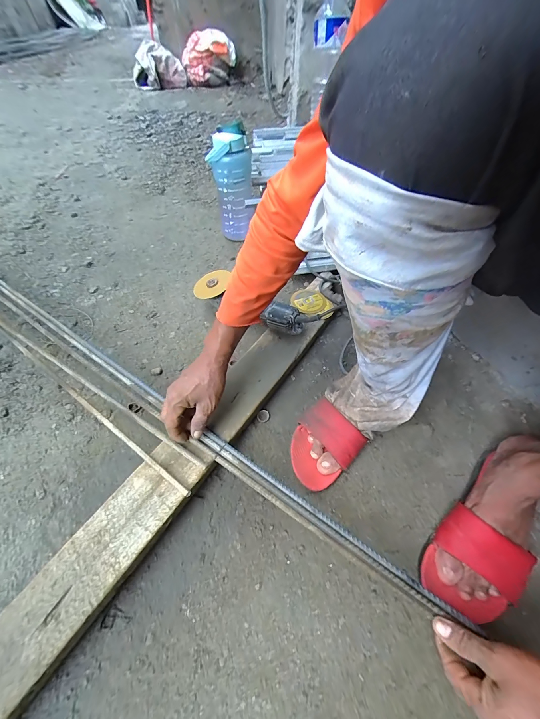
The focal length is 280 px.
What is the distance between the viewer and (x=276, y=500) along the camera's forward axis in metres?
0.412

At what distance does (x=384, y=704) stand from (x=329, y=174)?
567 mm

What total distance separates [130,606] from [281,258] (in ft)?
1.731

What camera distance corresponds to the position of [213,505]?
1.528 ft

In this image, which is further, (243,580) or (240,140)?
(240,140)

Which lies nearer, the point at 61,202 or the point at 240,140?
the point at 240,140

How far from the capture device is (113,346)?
0.679 metres

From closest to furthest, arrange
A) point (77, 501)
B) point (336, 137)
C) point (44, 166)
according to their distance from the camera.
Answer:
point (336, 137) → point (77, 501) → point (44, 166)

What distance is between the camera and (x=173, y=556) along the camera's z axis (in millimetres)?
426

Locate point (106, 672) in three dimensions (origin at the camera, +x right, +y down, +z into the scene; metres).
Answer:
(-0.207, 0.397, 0.354)

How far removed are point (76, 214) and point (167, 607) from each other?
130.6cm

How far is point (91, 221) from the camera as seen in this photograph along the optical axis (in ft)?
3.475

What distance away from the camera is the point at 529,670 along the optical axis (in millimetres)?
260

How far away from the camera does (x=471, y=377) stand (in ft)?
1.962

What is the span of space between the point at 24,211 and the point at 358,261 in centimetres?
145.2

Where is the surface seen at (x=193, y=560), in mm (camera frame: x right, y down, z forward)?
(-116, 304, 423)

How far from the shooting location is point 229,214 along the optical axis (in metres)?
0.853

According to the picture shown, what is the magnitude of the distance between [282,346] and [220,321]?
21.3 centimetres

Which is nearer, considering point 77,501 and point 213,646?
point 213,646

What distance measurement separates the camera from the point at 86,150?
151.7 centimetres

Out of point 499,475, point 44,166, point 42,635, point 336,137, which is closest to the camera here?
point 336,137

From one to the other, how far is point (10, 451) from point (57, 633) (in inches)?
13.39

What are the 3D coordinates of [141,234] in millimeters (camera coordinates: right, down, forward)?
(-453, -443, 990)
